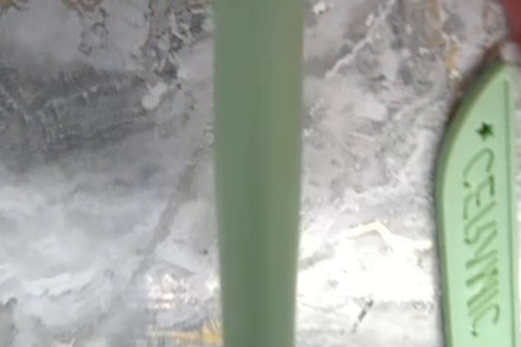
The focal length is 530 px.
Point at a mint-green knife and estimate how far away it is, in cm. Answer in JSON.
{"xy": [474, 178], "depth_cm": 13.3}
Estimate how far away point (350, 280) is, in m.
0.148
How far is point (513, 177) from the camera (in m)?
0.134
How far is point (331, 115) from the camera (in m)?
0.133
